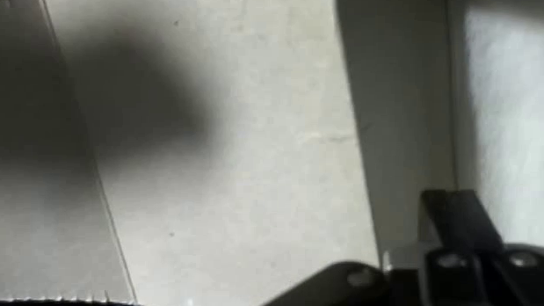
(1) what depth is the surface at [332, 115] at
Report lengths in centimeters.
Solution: 17.7
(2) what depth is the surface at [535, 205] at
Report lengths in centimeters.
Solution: 21.0
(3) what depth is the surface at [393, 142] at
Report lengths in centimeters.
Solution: 19.0
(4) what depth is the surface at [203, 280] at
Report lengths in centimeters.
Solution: 23.3
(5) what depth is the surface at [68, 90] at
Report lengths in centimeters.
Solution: 22.9
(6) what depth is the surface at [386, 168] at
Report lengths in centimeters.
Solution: 18.7
